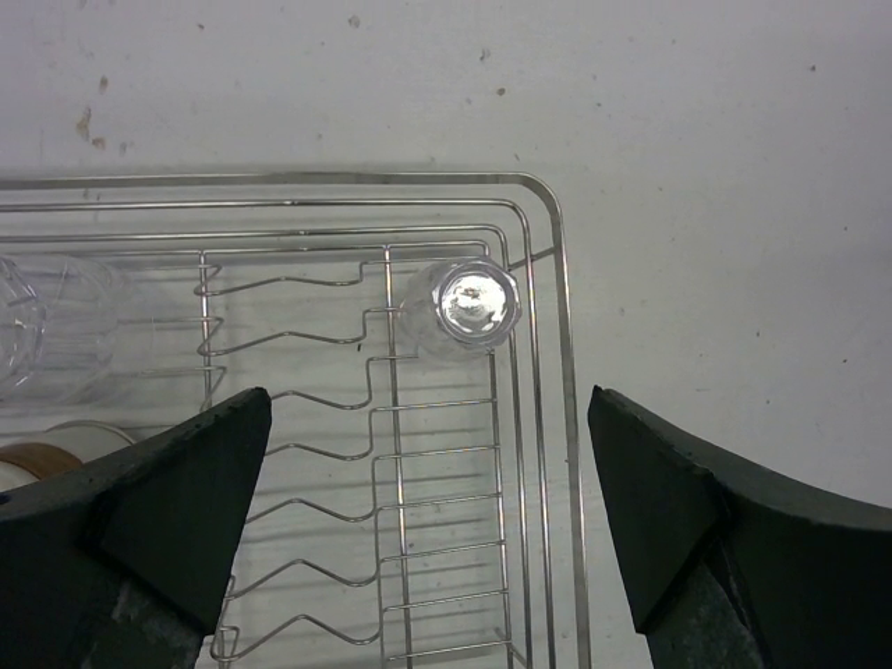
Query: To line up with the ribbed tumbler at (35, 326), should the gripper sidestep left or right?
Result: Left.
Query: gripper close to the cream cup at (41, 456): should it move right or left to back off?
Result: Right.
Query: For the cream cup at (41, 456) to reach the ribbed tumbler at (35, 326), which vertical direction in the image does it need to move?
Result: Up.
